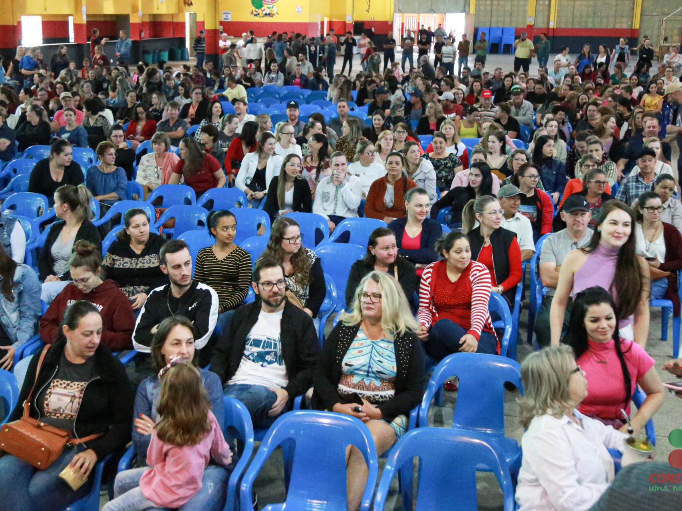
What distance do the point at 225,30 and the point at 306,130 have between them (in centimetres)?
2443

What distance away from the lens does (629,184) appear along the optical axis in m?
6.17

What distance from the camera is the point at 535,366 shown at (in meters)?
2.72

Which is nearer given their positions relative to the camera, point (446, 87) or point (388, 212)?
point (388, 212)

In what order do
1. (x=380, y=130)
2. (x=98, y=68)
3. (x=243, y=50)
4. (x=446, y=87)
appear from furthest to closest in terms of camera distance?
1. (x=243, y=50)
2. (x=98, y=68)
3. (x=446, y=87)
4. (x=380, y=130)

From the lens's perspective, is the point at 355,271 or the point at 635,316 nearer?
the point at 635,316

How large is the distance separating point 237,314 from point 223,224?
910 millimetres

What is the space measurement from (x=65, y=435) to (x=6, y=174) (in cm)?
567

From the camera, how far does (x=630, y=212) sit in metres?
3.70

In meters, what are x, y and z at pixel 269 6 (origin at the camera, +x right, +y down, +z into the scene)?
(-2.98, -10.38, 30.37)

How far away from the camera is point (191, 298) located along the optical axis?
398 centimetres

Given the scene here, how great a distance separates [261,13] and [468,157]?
82.4ft

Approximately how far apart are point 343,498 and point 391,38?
21.8 meters

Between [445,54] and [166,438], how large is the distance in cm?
1769

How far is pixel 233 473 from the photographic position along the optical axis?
293 centimetres

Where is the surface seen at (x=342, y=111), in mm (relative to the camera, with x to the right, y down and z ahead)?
(22, -1923, 9689)

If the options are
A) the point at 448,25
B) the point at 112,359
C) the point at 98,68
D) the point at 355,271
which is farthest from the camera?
the point at 448,25

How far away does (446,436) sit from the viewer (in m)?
2.81

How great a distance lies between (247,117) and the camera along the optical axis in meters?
9.79

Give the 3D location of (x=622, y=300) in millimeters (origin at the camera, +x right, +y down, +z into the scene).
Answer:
(1424, 229, 3639)

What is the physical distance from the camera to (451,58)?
63.0ft

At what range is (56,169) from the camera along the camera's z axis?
6.86m

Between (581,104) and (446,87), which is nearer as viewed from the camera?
(581,104)
